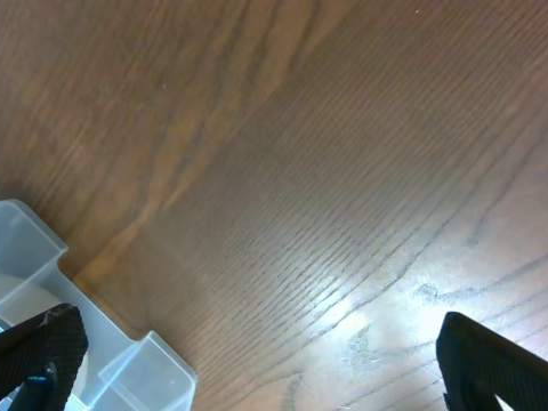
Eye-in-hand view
Input: How far is the surface at column 0, row 119 from me, looking through this camera in inches?
Output: 11.1 inches
Input: What depth would a depth sensor at the camera report for the surface at column 300, row 50 in inches?
Output: 9.6 inches
Input: In the actual world, the surface at column 281, row 211 is how far from the surface at column 301, row 236 in inches?
Output: 1.0 inches
Input: How far from the surface at column 351, row 303 is the surface at column 0, row 119 in inches?
Output: 12.4 inches
Input: Answer this for the image: the surface at column 150, row 42 closer to the camera than the surface at column 351, row 303? (yes/no)
Output: yes
Input: Tell me how far into the scene the surface at column 301, row 236 sits, measured from the camera. Give it in inches.
Output: 11.1 inches
Input: How far does the camera sit from the surface at column 266, row 243 in inches?
Output: 11.3 inches
Input: Guess how far the surface at column 281, row 211 is from the lens. Give it in inches.
Output: 11.0 inches
